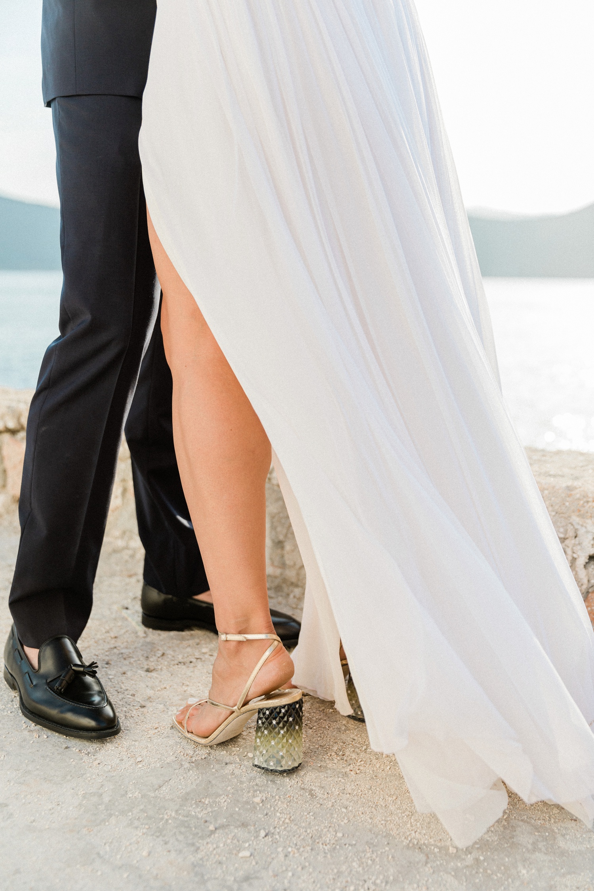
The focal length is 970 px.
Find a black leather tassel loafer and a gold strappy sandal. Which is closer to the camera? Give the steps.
Black leather tassel loafer: at (201, 615), depth ≈ 168.4 cm
Gold strappy sandal: at (268, 721), depth ≈ 122.5 cm
Depths: 122.5 < 168.4
Closer: gold strappy sandal
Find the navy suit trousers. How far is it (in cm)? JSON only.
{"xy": [99, 385], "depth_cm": 136.3}
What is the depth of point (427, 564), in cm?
114.2
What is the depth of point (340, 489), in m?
1.14
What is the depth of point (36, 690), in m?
1.34
